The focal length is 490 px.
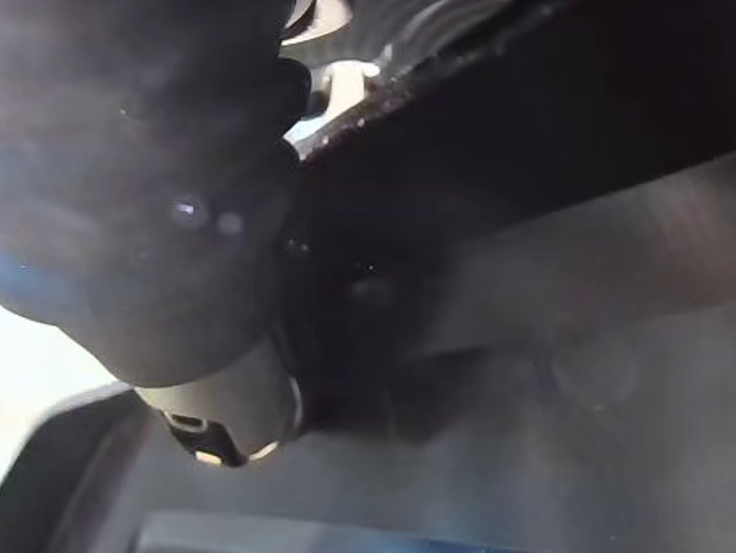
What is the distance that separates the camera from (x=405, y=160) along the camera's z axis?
10.2 cm

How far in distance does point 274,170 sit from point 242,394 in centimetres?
5.0

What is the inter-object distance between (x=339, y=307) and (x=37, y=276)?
8.7 cm

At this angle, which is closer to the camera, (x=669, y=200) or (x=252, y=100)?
(x=252, y=100)

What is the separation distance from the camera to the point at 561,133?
9.4cm

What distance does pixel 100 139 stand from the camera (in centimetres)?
5.7

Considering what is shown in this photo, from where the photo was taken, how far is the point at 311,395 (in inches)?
5.07

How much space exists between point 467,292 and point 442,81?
5.3cm

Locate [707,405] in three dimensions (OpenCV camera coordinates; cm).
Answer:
(5.5, 2.1, 8.6)

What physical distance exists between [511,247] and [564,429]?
0.042 m

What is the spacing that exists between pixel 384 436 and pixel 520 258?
0.055m

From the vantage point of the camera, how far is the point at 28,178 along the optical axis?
55mm

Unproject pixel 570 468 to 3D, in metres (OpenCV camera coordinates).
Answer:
(0.038, 0.036, 0.097)

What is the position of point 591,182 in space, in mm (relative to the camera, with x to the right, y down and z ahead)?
(45, -19, 105)

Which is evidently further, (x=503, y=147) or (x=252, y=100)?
(x=503, y=147)

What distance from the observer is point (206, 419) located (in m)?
0.098

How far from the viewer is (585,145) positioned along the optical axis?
95 mm

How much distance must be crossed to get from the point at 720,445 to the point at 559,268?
0.042 meters

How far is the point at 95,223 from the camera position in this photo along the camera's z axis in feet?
0.189

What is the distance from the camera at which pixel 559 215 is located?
0.376 feet
